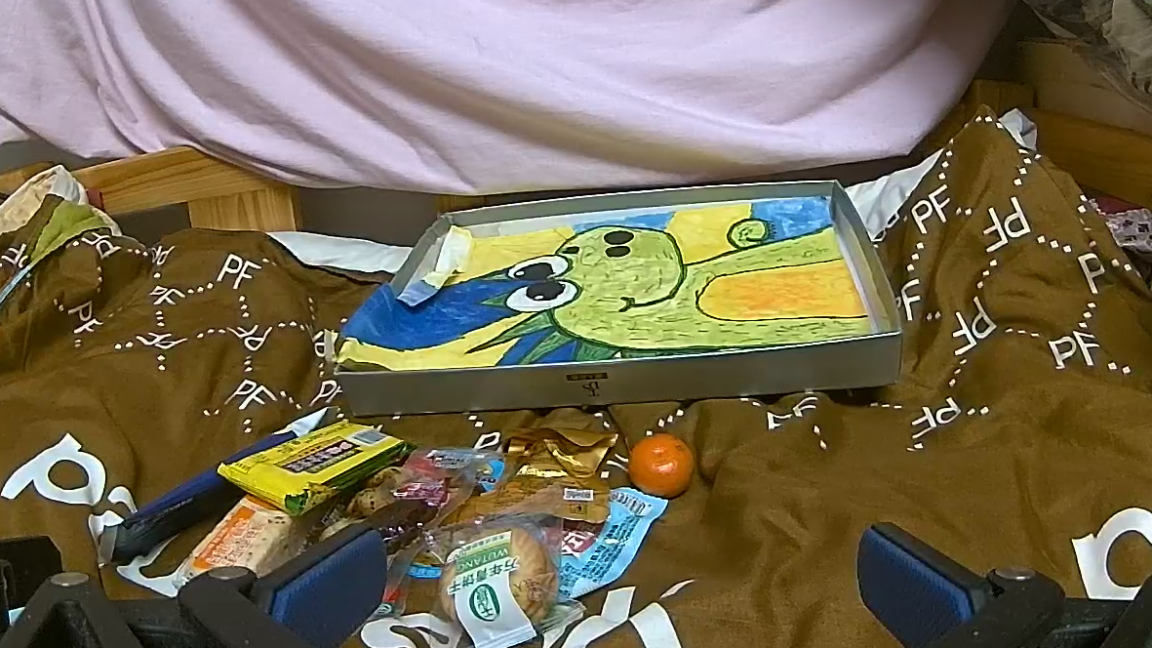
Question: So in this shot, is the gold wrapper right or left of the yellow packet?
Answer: right

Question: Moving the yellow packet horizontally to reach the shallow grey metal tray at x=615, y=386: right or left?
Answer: right

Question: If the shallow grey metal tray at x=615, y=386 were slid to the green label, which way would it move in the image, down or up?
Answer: down

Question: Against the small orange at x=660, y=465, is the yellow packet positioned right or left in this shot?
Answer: left

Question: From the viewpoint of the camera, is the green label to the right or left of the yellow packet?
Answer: right

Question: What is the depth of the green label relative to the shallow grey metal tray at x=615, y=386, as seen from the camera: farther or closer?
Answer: closer

